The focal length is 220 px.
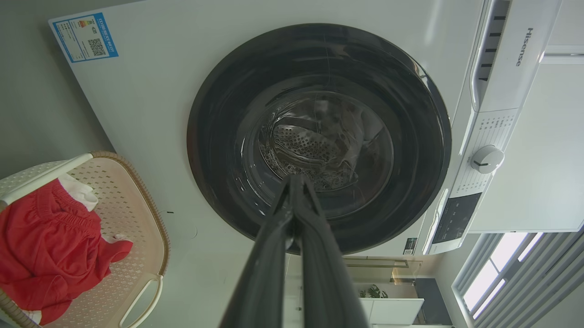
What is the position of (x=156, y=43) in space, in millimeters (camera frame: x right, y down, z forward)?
(-229, -223, 365)

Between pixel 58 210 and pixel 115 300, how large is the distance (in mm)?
199

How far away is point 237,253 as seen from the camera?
0.62 metres

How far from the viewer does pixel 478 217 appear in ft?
1.84

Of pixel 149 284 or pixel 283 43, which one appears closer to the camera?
pixel 283 43

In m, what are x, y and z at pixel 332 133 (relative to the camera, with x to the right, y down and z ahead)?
(0.084, -0.086, 0.463)

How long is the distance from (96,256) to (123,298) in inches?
3.78

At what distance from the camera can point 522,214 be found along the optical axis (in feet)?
1.79

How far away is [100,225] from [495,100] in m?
0.78

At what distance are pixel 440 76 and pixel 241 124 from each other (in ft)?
1.15

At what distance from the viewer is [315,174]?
522 mm

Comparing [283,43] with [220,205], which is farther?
[220,205]

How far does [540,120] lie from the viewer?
413 mm

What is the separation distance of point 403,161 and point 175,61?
0.44 meters

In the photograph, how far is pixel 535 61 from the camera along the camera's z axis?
1.124ft

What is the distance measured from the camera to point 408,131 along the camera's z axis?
14.65 inches

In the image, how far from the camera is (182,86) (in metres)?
0.40

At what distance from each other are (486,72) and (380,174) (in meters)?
0.24

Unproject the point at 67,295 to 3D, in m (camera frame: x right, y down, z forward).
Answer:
(-0.390, 0.211, 0.363)

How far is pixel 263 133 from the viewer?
18.55 inches
